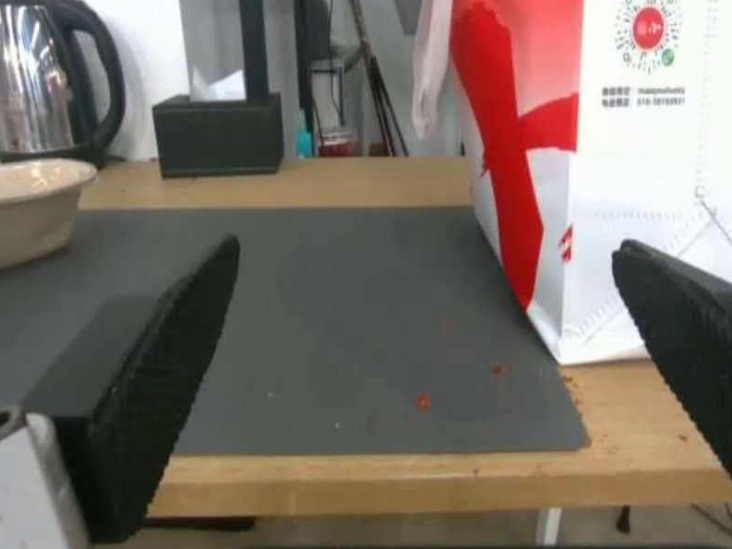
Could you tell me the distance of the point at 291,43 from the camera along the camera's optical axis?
1.228m

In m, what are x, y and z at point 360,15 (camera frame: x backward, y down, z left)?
(-2.702, -1.188, 0.029)

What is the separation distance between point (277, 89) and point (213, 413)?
0.907 metres

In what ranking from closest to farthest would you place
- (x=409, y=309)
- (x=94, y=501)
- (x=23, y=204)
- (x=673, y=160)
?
(x=94, y=501) → (x=673, y=160) → (x=409, y=309) → (x=23, y=204)

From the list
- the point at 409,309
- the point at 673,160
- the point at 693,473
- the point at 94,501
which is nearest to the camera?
the point at 94,501

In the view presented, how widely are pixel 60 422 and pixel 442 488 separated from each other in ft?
0.766

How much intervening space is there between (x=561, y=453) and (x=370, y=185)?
20.77 inches

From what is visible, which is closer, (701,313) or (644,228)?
(701,313)

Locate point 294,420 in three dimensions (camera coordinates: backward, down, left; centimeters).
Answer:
(-31.1, 7.4, 4.7)

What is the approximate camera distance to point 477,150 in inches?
15.58

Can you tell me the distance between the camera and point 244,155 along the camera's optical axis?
31.97 inches

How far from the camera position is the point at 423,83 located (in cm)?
38.1

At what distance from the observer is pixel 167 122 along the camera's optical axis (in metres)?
0.781

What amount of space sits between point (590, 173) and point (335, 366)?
0.712ft

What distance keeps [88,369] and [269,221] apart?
0.556 metres

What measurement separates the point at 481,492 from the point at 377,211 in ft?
1.362

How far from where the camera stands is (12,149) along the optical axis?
77.5 cm

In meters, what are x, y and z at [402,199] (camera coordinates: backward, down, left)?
(-0.695, -0.087, -0.057)

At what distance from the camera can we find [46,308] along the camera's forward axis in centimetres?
43.6

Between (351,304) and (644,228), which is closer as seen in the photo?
(644,228)

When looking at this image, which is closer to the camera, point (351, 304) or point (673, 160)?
point (673, 160)

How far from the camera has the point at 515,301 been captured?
1.410 feet

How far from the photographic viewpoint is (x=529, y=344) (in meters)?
0.370
